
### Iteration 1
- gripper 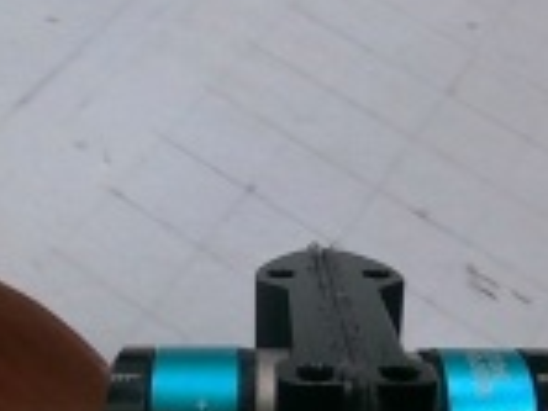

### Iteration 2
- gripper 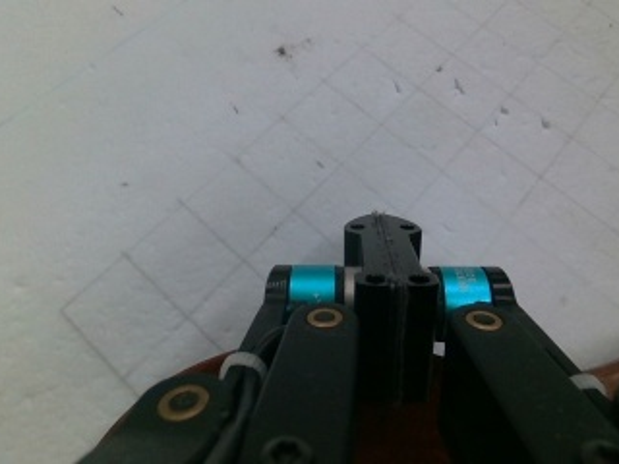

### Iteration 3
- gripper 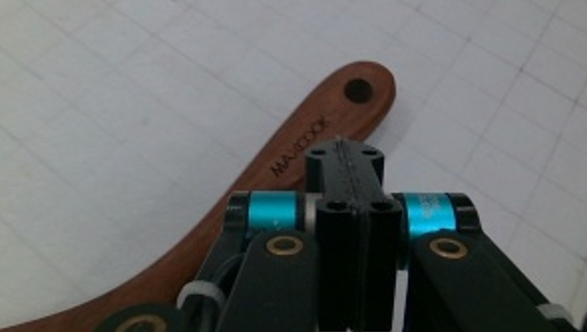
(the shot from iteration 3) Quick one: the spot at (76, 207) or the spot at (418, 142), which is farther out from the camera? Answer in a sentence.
Between the spot at (418, 142) and the spot at (76, 207), the object deeper in the scene is the spot at (418, 142).
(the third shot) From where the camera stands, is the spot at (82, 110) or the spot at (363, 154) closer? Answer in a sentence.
Out of the spot at (82, 110) and the spot at (363, 154), closest to the camera is the spot at (363, 154).
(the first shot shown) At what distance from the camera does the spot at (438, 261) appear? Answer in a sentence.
The spot at (438, 261) lies at roughly 183 millimeters from the camera.
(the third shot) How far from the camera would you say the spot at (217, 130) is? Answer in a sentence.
Measured from the camera, the spot at (217, 130) is 145 millimeters away.
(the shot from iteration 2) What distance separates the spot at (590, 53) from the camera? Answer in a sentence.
The camera sees the spot at (590, 53) at a depth of 141 millimeters.
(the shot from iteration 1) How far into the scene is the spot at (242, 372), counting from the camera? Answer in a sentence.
The z-distance from the camera to the spot at (242, 372) is 81 millimeters.
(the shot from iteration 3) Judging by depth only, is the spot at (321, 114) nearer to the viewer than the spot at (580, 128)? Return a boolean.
true
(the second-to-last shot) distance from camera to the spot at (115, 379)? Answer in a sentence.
The z-distance from the camera to the spot at (115, 379) is 101 millimeters.
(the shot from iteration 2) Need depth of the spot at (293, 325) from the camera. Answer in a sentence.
The distance between the camera and the spot at (293, 325) comes out to 69 millimeters.
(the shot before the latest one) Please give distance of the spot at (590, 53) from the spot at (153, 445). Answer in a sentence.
The segment joining the spot at (590, 53) and the spot at (153, 445) has a length of 174 millimeters.
